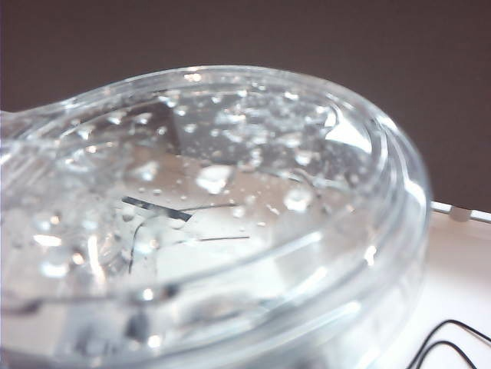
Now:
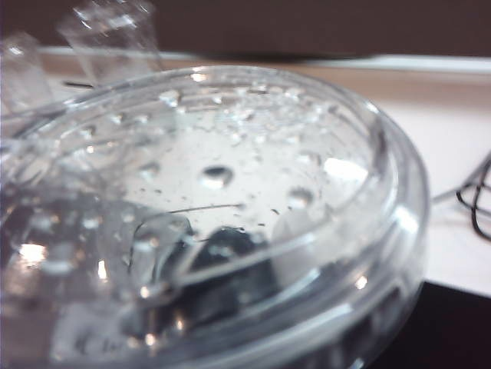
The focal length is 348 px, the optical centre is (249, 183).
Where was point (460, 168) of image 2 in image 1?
[394, 352]
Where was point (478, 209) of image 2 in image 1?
out of view
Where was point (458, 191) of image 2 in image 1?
out of view
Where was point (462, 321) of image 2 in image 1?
out of view
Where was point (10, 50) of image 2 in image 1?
out of view
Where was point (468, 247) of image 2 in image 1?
out of view
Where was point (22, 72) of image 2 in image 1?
out of view
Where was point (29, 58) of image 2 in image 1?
out of view
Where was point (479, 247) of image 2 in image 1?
out of view
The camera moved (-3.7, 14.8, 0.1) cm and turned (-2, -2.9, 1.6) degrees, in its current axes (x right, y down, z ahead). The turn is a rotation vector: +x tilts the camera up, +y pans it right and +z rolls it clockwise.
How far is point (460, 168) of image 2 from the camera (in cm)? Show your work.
Match in image 1: (394, 352)
Lens distortion: small
With the camera's turn undone = (394, 352) rotated by (2, 2.9, -1.6) degrees = (417, 337)
Disparity in y = 337 - 168 = 169 px
Pixels from centre = 337 - 183 = 154 px
Depth = (focal length · move down - pixels from centre · move ahead) / disparity = (348 · 14.8 - 154 · 0.1) / 169 = (5150.4 - 15.4) / 169 = 5135 / 169 = 30.4 cm
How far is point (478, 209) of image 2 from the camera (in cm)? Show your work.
Match in image 1: out of view, so can't triangulate
Depth by eye ≈ 26.9 cm
